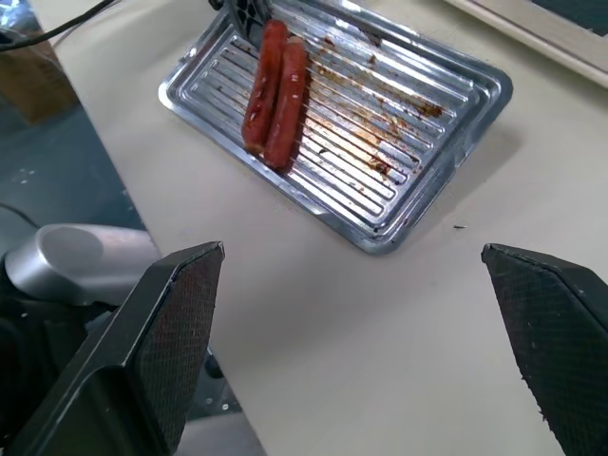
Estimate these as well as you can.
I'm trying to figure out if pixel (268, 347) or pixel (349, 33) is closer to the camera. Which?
pixel (268, 347)
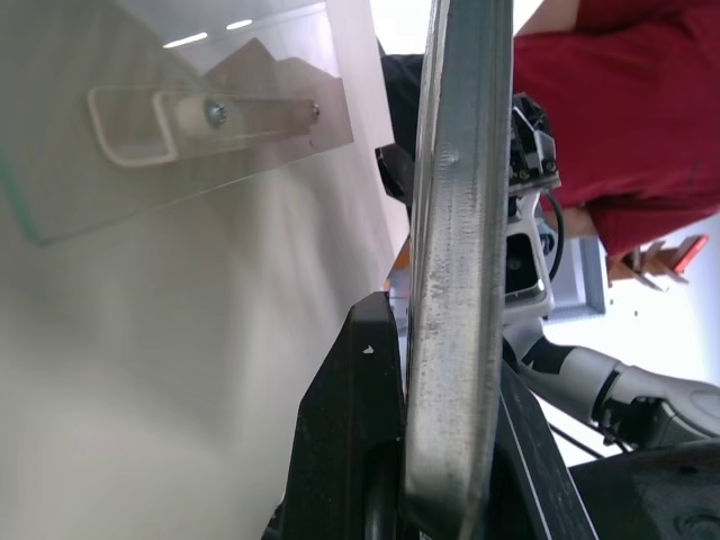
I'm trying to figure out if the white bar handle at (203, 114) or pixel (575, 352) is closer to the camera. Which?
white bar handle at (203, 114)
